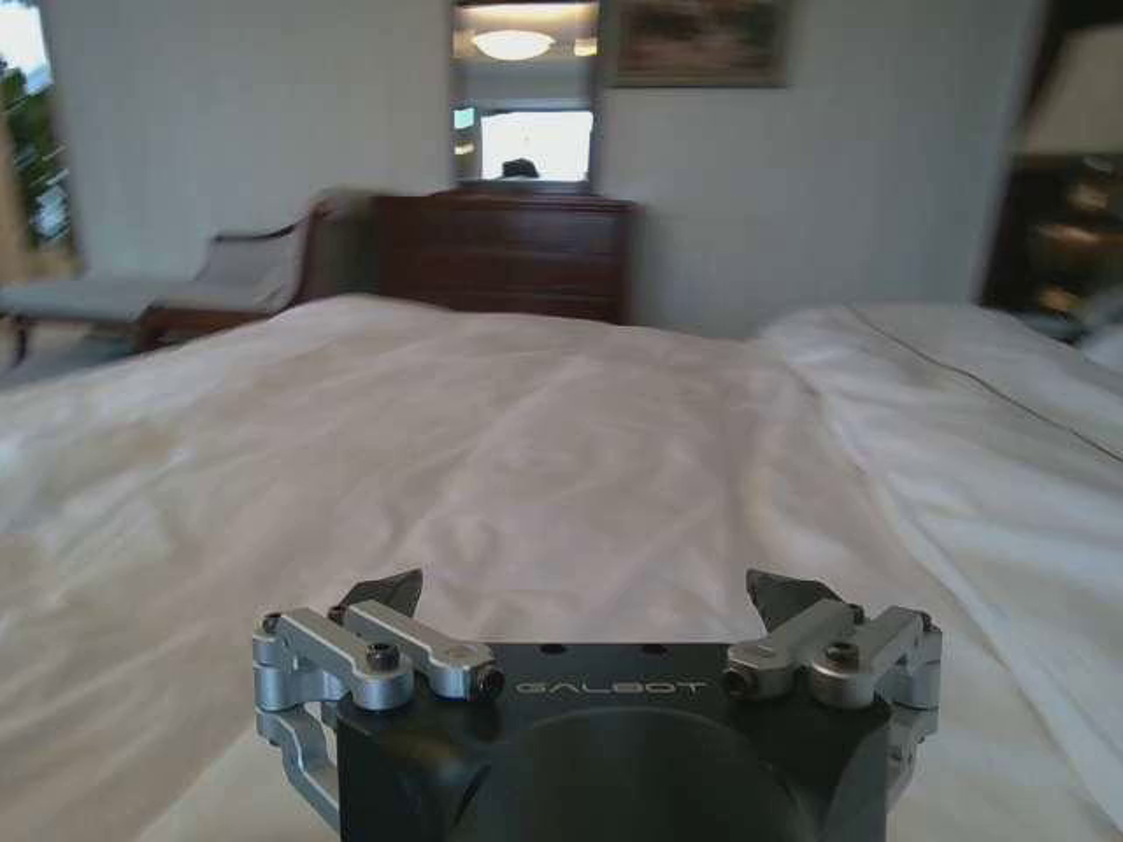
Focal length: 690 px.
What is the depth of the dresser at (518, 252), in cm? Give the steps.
True size ≈ 114.1 cm
Edge pixels: (376, 242), (627, 261)
Size in the image = sqrt((627 - 376)^2 + (261 - 242)^2) = 252 px
Distance = focal length * true size / size in the image = 690 * 114.1 / 252 = 312.4 cm
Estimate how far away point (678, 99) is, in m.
3.131
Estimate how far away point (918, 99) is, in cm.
294.6
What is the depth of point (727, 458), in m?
0.709
